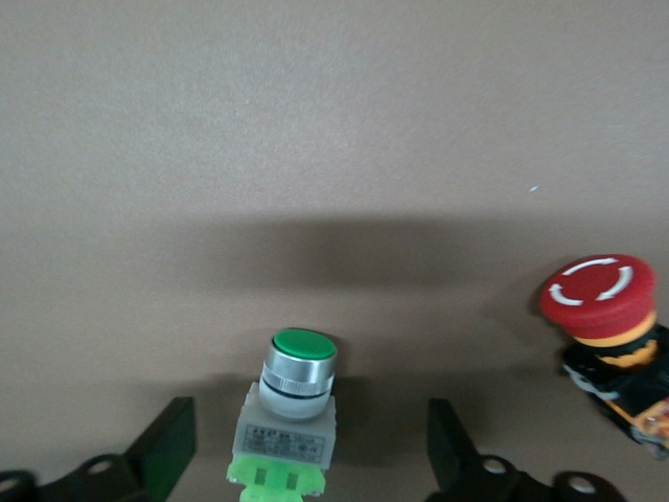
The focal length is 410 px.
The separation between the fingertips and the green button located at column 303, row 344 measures 2.8 centimetres.
